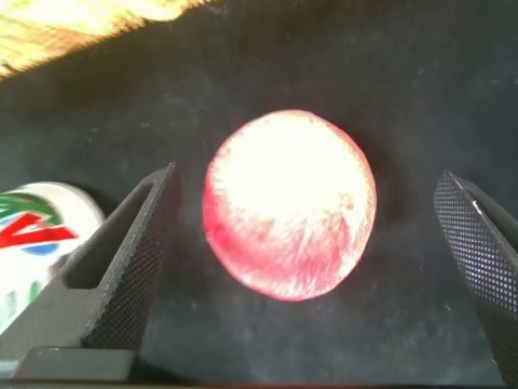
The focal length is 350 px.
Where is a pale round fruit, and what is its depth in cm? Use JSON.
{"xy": [289, 199], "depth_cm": 11.6}
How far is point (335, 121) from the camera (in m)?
0.160
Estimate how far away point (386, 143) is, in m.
0.161
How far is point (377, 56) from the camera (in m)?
0.151
